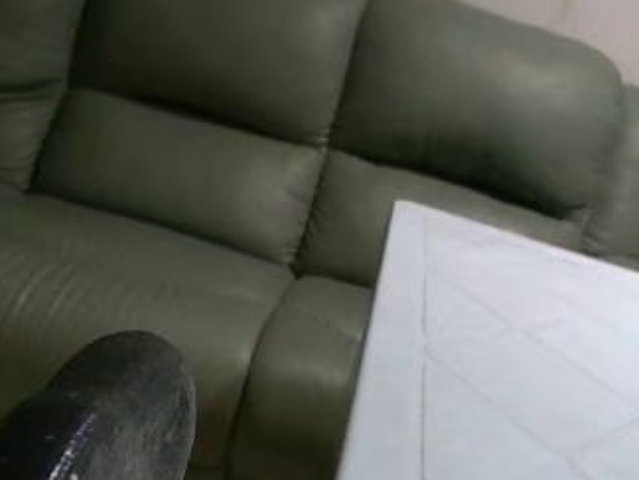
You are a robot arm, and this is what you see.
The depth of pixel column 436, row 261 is 648 mm.
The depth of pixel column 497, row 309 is 576 mm.
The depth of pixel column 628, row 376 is 508 mm.
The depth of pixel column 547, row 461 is 361 mm.
